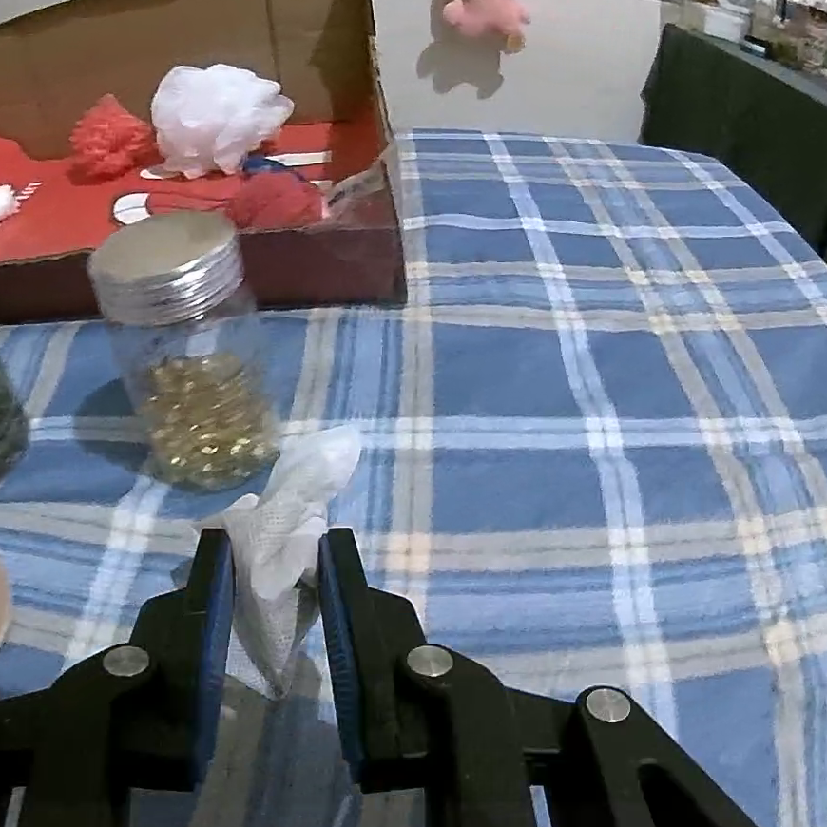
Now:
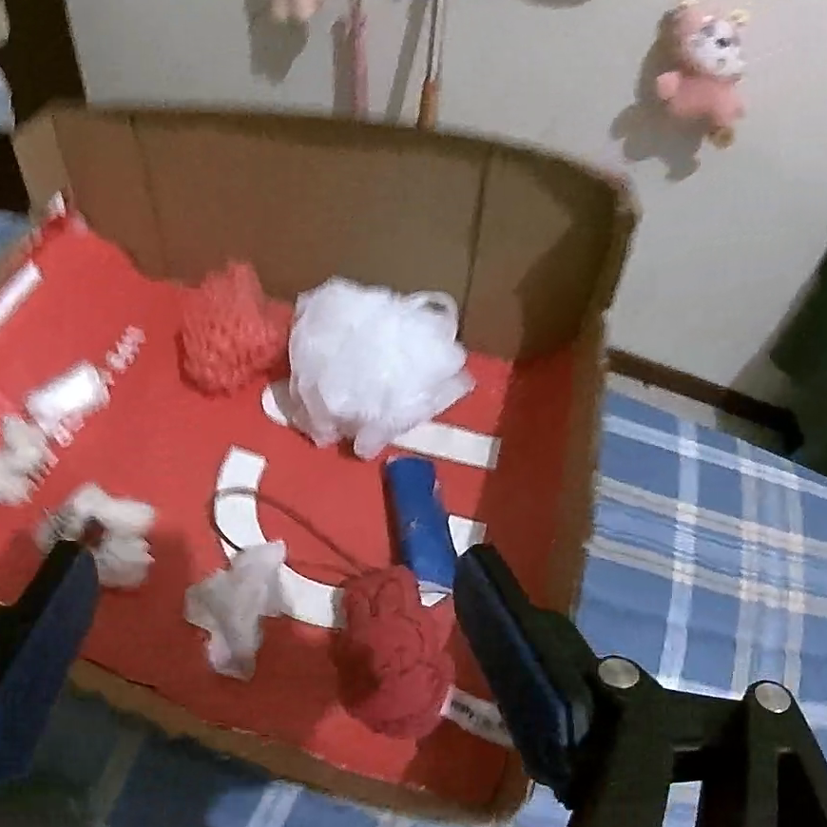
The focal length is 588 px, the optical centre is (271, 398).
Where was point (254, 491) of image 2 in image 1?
[143, 205]
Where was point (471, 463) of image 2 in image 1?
[312, 163]
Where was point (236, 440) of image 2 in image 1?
[125, 191]
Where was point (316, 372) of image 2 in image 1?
[175, 114]
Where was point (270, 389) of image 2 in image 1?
[145, 169]
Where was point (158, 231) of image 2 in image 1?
[43, 114]
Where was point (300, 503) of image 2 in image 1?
[181, 200]
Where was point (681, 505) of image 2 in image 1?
[495, 156]
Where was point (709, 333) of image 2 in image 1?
hidden
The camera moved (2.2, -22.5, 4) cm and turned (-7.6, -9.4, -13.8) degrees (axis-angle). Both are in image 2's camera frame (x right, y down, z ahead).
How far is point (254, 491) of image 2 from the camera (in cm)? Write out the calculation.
Same point in image 1: (143, 205)
Lens distortion: too large to triangulate
Depth ~ 30.0 cm
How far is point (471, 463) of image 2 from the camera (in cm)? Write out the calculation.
Same point in image 1: (312, 163)
Lens distortion: too large to triangulate
Depth ~ 30.3 cm
